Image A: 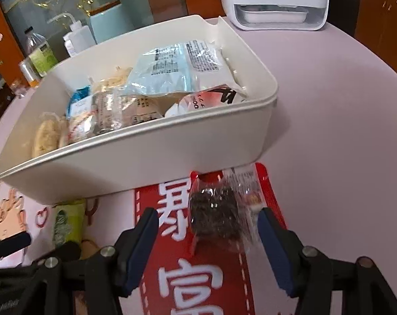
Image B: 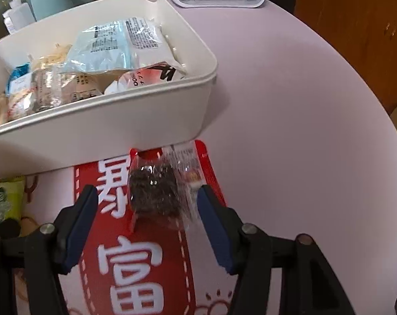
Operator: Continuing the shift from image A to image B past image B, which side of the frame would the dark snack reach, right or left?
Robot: Left.
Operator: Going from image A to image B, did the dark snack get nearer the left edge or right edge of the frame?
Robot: Left edge.
